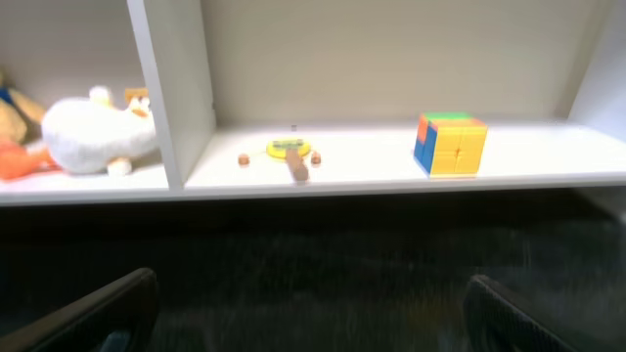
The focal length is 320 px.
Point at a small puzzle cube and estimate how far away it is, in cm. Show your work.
Pixel: (451, 132)
Edge pixels: (417, 139), (482, 150)
Span in the image = √((482 − 417)² + (150 − 139)²) = 66 px
Physical span ≈ 6.3 cm
Distance = focal length × physical span ÷ span in the image = 320 × 6.3 ÷ 66 = 30.5 cm
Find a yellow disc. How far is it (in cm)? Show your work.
Pixel: (277, 146)
Edge pixels: (267, 150), (310, 147)
Span in the image = √((310 − 267)² + (150 − 147)²) = 43 px
Physical span ≈ 4.8 cm
Distance = focal length × physical span ÷ span in the image = 320 × 4.8 ÷ 43 = 35.7 cm
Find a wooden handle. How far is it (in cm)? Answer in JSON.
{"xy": [298, 169], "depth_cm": 31.5}
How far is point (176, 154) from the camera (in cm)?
29.1
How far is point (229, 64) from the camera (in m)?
0.426
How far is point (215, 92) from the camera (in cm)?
44.0
